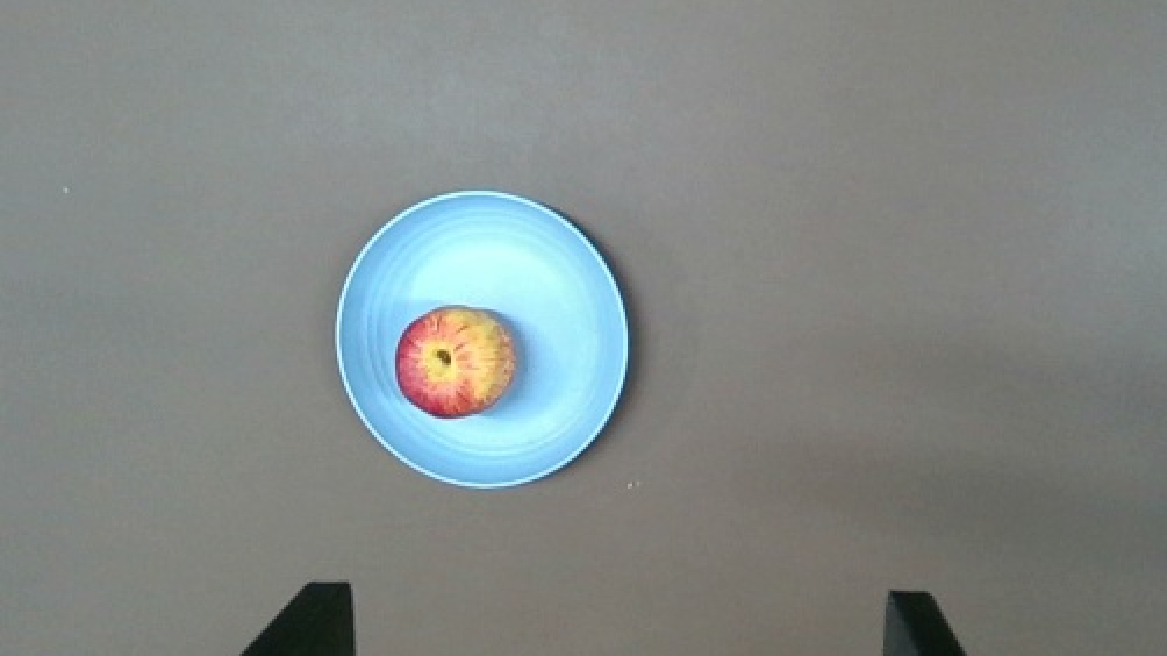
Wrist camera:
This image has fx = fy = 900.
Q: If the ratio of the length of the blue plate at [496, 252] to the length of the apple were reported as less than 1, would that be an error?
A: Yes.
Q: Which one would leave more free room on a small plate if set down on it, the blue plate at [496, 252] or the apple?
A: The apple.
